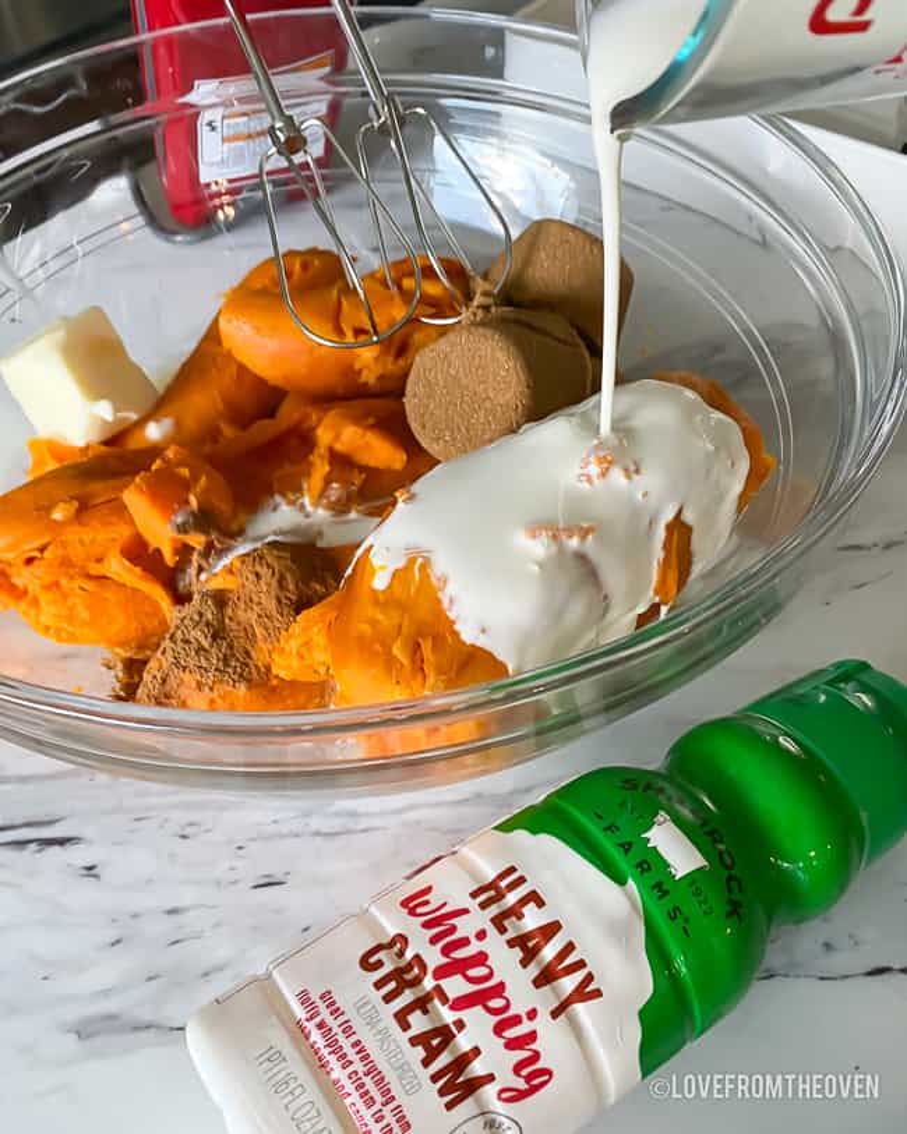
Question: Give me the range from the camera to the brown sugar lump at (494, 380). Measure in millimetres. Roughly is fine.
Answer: 529 millimeters

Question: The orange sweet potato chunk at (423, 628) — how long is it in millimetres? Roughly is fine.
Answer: 148 millimeters

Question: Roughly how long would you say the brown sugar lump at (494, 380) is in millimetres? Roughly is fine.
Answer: 60 millimeters

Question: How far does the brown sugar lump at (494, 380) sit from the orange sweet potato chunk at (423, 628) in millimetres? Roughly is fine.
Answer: 100 millimeters

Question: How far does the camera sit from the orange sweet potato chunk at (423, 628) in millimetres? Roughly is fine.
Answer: 467 millimeters

